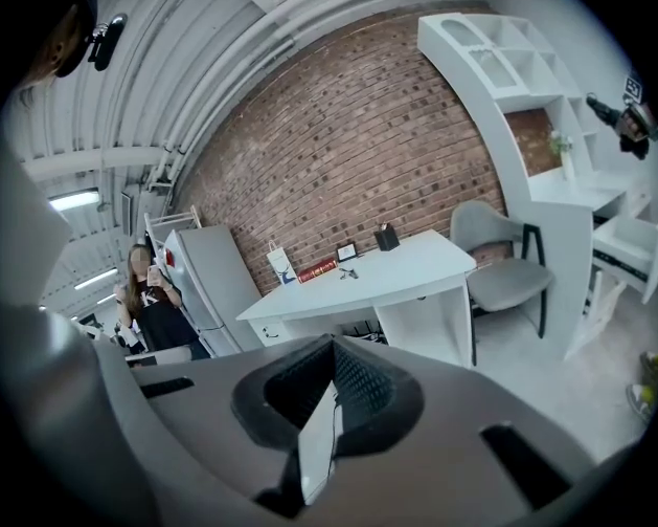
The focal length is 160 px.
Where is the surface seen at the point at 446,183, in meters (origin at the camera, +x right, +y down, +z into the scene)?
(0.693, -0.469, 0.743)

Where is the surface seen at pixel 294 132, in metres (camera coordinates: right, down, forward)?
(-0.258, -0.957, 0.943)

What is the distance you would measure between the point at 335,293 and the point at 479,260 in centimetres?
97.1

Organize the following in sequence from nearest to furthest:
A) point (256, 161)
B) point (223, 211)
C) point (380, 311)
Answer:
point (380, 311) < point (256, 161) < point (223, 211)

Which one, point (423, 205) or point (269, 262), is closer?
point (423, 205)

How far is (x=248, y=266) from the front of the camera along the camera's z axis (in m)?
1.55

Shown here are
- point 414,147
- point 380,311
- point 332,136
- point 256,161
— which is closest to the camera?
point 380,311

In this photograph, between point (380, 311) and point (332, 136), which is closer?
point (380, 311)

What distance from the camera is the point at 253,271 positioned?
1.54 metres

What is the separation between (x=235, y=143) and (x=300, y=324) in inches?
65.03

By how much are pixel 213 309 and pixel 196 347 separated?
12.54 inches

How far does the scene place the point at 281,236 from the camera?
127.1cm

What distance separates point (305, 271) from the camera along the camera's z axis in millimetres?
1060

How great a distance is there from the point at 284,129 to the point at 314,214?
0.72 meters

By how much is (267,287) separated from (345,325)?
86.8 centimetres

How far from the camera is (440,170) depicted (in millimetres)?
727

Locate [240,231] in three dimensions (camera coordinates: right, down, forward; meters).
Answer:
(-0.884, -0.319, 1.435)

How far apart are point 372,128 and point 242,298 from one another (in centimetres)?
164.3

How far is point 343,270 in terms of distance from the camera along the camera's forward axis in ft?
2.84

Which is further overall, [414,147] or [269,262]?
[269,262]

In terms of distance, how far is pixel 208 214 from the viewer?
155.1 centimetres

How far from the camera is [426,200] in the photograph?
0.82m

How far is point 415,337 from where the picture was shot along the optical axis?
928mm
